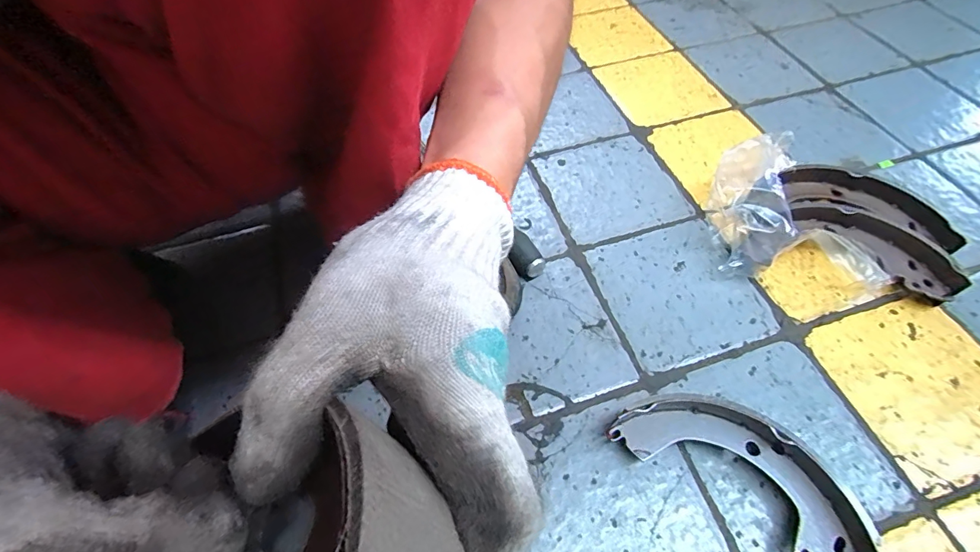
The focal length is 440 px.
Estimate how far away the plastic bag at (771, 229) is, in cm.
44.2
